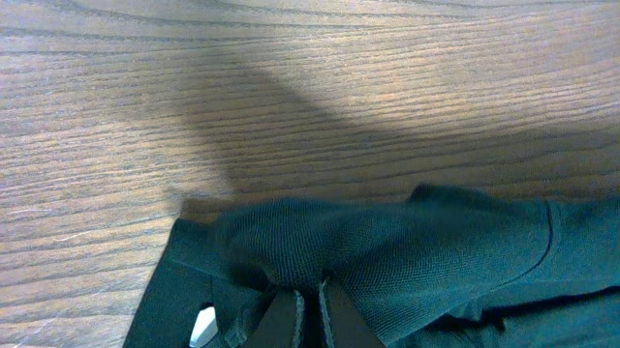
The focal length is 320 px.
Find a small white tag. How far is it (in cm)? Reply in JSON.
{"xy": [205, 327], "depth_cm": 20.8}
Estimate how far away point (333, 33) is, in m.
0.26
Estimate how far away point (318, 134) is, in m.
0.25
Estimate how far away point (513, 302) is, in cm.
24.8
